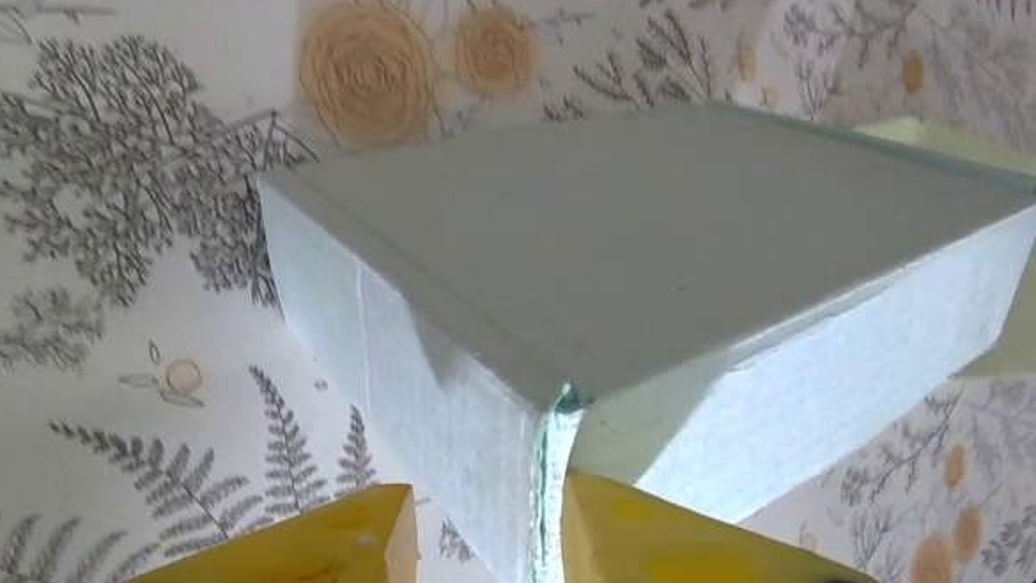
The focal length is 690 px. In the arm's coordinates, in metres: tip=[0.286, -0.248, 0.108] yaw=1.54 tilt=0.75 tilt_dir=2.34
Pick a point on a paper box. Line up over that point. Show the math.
Paper box: pixel (684, 305)
Where the gripper would land: (487, 515)
Error right in the picture ≈ 0.030 m
Error up in the picture ≈ 0.029 m
Picture right, in the arm's axes = (cos(yaw), sin(yaw)) = (cos(1.54), sin(1.54)) = (0.031, 1.000)
Picture up, in the arm's axes = (-sin(yaw), cos(yaw)) = (-1.000, 0.031)
Move = error right · picture right + error up · picture up = 0.030 · (0.031, 1.000) + 0.029 · (-1.000, 0.031) = (-0.028, 0.031) m
Goal = tip + move = (0.286, -0.248) + (-0.028, 0.031) = (0.258, -0.217) m
Distance to move = √((-0.028)² + 0.031²) = 0.042 m
Lined up already (within 0.02 m)? 0.042 ≥ 0.02, so no
